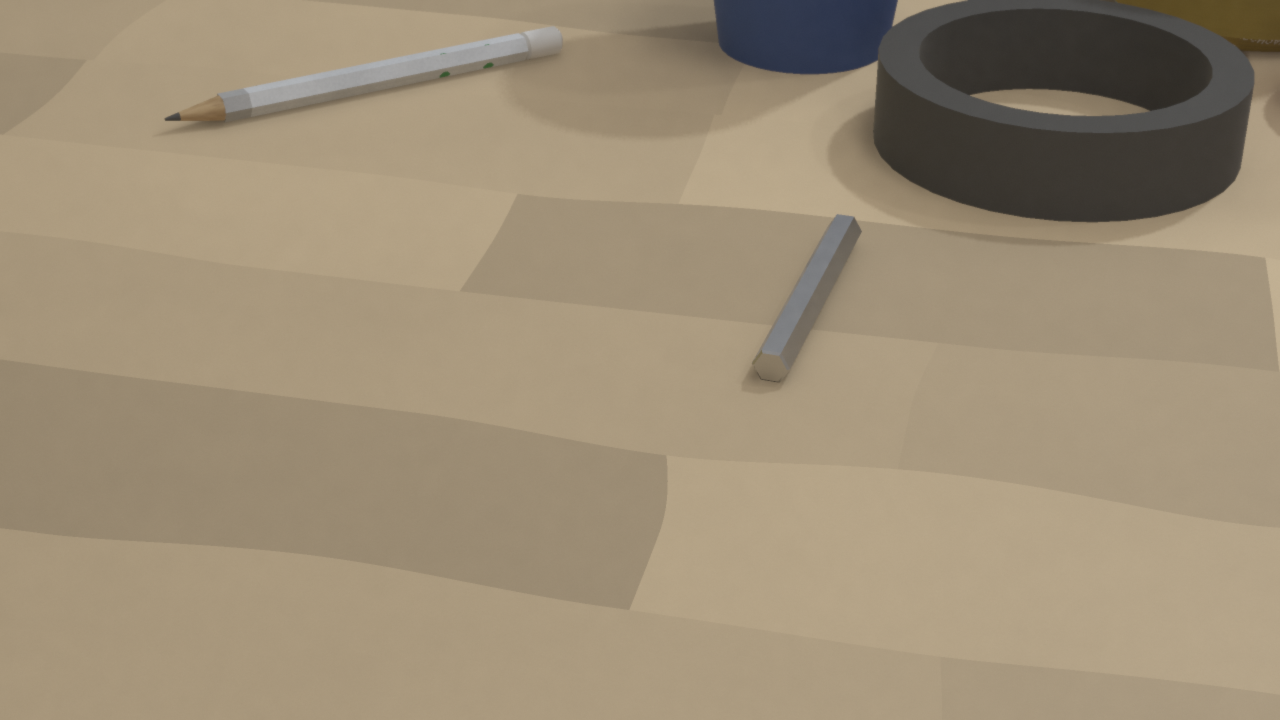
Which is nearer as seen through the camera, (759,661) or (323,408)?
(759,661)

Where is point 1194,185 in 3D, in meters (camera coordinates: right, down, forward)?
(0.139, -0.044, 0.527)

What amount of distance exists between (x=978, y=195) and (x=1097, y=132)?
0.112 ft

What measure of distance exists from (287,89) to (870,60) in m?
0.168

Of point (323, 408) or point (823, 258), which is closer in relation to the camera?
point (323, 408)

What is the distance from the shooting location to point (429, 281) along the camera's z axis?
49.3cm

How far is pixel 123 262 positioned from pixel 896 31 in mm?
214

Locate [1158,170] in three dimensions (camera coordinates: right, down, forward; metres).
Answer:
(0.128, -0.047, 0.519)

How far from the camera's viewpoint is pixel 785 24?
59.8 centimetres

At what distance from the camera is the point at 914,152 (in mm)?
538

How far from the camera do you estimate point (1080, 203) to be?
521mm

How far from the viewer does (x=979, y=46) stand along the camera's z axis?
587 millimetres

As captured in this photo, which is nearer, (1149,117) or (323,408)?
(323,408)

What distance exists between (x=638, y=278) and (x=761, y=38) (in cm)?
13.6

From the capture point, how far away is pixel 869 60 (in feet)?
2.008

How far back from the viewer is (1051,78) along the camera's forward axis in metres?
0.596

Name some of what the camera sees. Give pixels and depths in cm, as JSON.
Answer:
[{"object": "pencil", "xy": [373, 76], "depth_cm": 58.8}]

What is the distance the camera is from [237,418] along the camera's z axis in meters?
0.439
